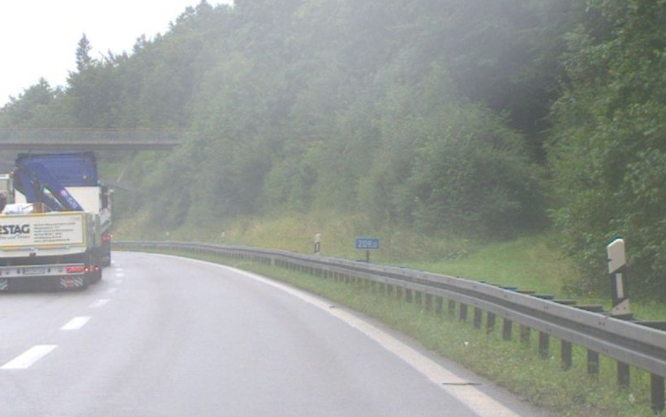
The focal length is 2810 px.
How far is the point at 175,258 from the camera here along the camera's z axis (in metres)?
67.2

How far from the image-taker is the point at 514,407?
22.6 meters

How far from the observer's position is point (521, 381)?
2554cm

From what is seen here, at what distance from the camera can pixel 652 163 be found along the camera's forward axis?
5235 centimetres

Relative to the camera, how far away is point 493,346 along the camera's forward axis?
32.0m

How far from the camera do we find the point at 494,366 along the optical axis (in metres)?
28.8

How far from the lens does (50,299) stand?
67.0m
